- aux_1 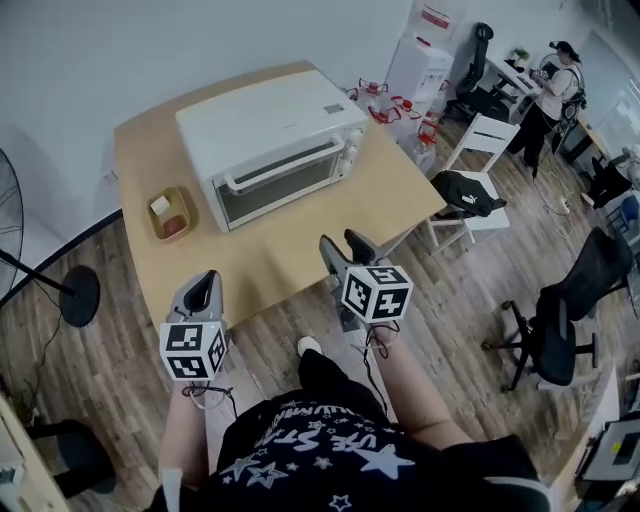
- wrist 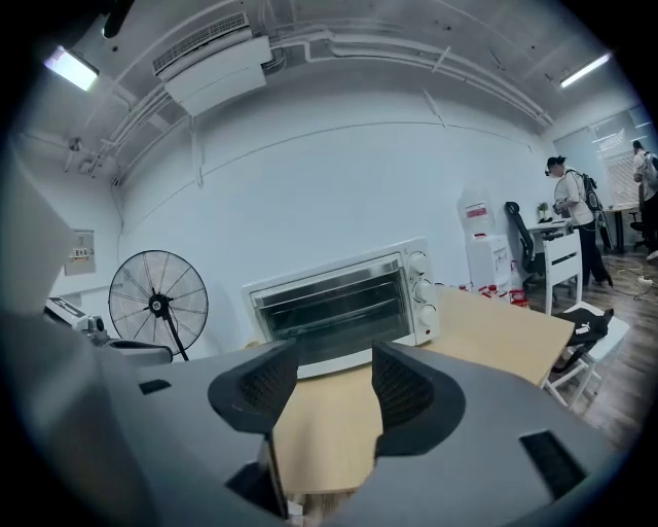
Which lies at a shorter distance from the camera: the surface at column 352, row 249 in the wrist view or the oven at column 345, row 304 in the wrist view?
the oven at column 345, row 304 in the wrist view
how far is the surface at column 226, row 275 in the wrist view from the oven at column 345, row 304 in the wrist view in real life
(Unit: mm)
1276 millimeters
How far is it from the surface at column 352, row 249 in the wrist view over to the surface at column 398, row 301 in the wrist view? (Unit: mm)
880 millimeters
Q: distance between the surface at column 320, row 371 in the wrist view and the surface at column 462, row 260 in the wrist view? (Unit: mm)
1600 millimeters
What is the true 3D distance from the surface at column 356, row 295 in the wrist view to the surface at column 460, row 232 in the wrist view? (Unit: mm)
1506 millimeters
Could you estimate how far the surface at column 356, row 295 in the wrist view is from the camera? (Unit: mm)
352 millimeters
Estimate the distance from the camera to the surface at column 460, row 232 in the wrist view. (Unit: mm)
1220 millimeters
